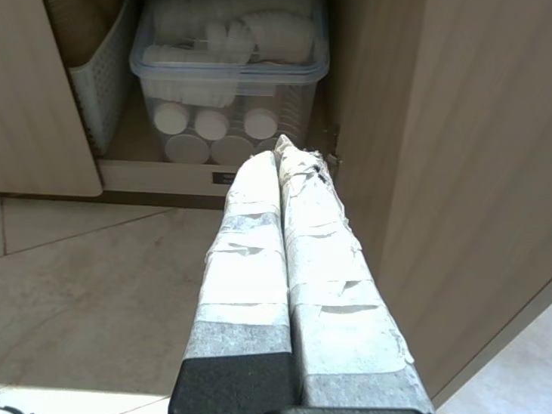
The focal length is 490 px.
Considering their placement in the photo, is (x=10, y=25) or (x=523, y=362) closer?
(x=10, y=25)

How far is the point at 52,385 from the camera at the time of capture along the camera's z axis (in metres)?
0.701

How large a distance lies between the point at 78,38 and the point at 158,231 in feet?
1.170

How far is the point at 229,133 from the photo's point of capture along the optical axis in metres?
0.816

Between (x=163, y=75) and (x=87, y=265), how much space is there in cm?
36.0

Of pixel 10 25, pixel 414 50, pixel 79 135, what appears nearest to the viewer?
pixel 414 50

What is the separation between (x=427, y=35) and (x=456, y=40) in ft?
0.182

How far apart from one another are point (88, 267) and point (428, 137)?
626 millimetres

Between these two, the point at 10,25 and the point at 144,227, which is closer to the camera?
the point at 10,25

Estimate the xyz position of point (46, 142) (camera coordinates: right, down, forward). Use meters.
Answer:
(-0.369, -0.103, 0.751)

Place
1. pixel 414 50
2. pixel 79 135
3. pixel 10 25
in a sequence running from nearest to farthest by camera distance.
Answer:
pixel 414 50, pixel 10 25, pixel 79 135

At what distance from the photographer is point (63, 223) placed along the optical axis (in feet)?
2.887

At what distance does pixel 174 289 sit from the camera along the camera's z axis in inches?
31.95

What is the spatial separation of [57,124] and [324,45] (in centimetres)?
42.7

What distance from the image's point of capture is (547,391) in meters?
0.762

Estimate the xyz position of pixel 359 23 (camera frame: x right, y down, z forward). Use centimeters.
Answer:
(10.7, -23.8, 63.1)

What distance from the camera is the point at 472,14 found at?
0.353 meters

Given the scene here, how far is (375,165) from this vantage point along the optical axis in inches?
22.94

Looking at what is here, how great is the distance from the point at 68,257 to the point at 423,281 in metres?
0.624

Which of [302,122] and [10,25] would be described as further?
[302,122]

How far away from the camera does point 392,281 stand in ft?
1.802

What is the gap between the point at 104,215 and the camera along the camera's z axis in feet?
2.938

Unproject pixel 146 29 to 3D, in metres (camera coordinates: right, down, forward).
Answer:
(-0.214, -0.291, 0.774)
